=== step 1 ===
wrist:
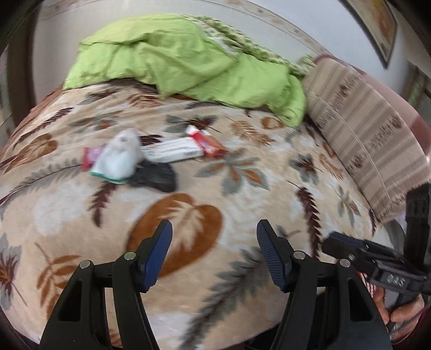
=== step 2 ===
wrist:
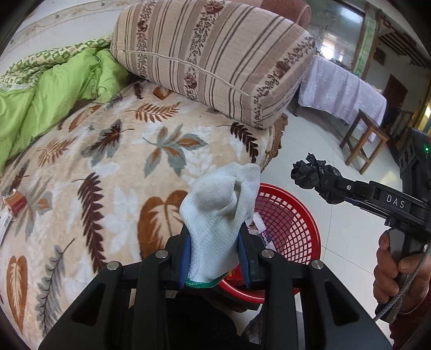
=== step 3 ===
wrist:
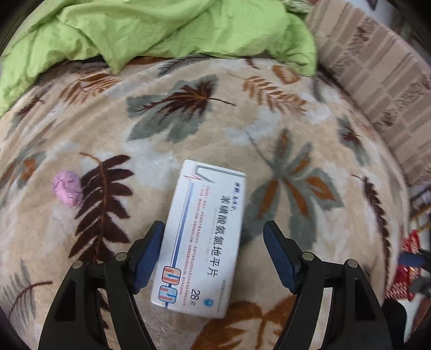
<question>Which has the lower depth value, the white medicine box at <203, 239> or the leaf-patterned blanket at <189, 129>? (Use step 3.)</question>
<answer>The white medicine box is closer to the camera.</answer>
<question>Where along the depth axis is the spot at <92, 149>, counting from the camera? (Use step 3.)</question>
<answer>14 cm, roughly.</answer>
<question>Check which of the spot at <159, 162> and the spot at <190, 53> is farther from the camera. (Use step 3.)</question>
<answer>The spot at <190, 53> is further.</answer>
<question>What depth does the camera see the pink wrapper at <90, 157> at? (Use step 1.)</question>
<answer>Roughly 22 cm from the viewpoint.</answer>
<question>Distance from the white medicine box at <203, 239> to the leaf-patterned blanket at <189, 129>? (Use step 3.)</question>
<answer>Just about 12 cm.</answer>
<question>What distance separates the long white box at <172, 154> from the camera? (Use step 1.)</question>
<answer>Its depth is about 29 cm.</answer>
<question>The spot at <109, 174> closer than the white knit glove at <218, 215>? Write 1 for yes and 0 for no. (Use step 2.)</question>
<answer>0</answer>
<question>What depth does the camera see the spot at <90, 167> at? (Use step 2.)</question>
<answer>I'd estimate 29 cm.</answer>
